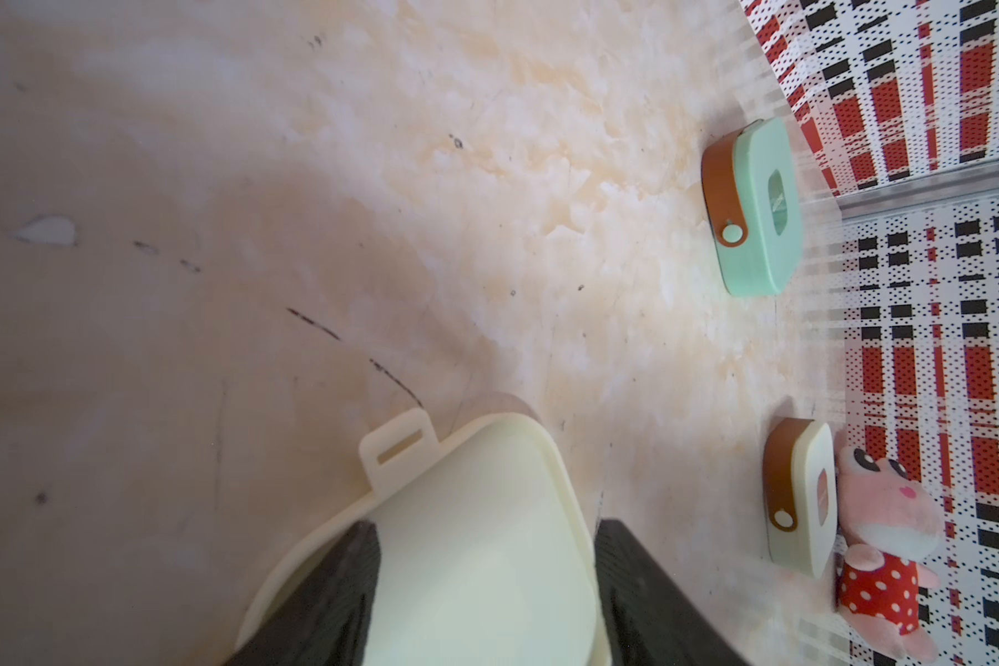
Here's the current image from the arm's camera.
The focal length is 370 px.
To be level with the mint green case @ (x=758, y=265), the gripper must still advance 7 inches.
Relative to my fingers, the mint green case @ (x=758, y=265) is on my right.
The gripper, to aim squarely at the mint green case @ (x=758, y=265), must move in the image up.
